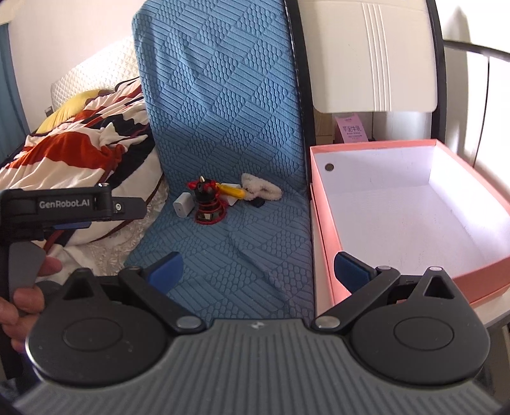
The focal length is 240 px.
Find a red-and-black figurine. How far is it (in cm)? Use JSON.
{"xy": [211, 211], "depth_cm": 48.7}
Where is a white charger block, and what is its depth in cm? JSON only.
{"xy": [185, 203], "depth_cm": 50.9}
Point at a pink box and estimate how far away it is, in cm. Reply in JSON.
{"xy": [410, 206], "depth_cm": 43.2}
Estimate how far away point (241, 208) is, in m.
0.53
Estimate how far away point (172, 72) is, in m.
0.42
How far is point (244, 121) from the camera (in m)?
0.47
